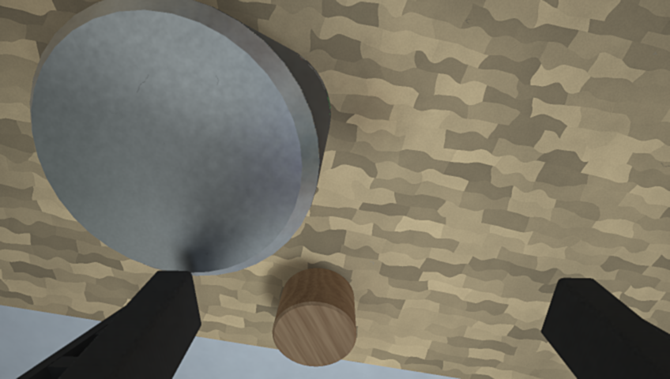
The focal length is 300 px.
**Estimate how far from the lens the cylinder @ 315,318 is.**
Around 18.5 centimetres.

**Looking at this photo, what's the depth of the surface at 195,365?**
Around 114.3 centimetres.

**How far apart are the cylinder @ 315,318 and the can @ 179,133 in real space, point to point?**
Around 14.8 centimetres.

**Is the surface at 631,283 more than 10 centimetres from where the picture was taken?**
Yes.

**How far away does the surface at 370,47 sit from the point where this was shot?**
Around 16.5 centimetres.

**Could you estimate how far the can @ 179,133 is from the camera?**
Around 7.2 centimetres.

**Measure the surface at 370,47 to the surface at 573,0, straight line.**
Around 10.6 centimetres.

